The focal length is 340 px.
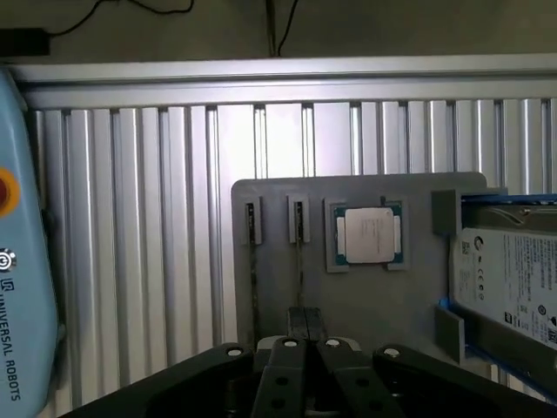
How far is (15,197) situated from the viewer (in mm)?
240

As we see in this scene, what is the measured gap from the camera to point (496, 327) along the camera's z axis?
0.217 m

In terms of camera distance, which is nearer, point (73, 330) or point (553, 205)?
point (553, 205)

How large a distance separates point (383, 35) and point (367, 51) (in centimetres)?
7.6

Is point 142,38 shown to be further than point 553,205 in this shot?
Yes

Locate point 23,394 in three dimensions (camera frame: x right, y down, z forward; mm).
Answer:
(-186, 133, 248)

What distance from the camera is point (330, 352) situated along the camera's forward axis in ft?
0.341

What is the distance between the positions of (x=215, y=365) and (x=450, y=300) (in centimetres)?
23.6

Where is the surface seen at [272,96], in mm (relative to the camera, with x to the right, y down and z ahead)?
(-4, -96, 282)

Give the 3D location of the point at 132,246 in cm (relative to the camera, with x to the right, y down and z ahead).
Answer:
(-12.0, 2.7, 28.2)

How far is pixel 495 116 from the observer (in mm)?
290

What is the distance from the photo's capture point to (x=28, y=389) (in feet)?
0.815

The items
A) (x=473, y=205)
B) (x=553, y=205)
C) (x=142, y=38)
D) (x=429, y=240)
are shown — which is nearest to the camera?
(x=553, y=205)

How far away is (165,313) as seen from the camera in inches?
11.17

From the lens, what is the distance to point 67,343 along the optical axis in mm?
281

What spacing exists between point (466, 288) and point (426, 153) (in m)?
0.112

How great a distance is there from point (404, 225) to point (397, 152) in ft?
0.203

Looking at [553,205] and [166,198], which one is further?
[166,198]

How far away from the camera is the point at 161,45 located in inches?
44.01

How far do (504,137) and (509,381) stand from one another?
206 mm

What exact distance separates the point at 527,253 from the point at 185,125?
253 mm

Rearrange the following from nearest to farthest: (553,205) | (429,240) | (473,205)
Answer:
1. (553,205)
2. (473,205)
3. (429,240)

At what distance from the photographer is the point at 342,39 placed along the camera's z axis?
108.9 cm
